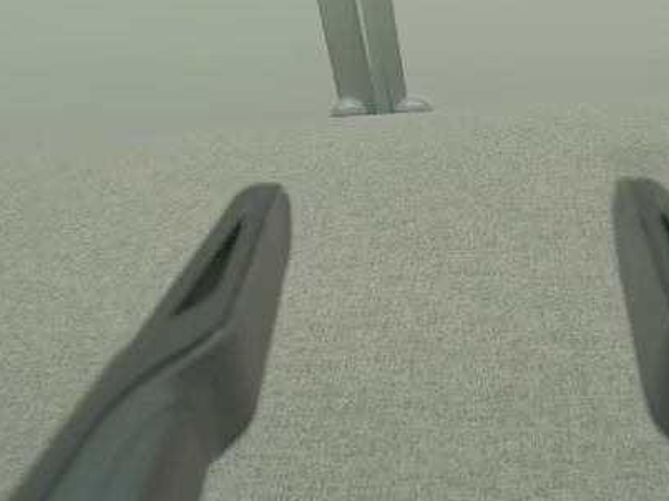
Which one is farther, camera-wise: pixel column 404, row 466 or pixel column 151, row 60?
pixel column 151, row 60

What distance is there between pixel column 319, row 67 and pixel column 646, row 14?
333 millimetres

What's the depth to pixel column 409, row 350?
336 millimetres

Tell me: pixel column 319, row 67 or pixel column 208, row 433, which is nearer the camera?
pixel column 208, row 433

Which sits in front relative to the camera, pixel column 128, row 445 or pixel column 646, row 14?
pixel column 128, row 445

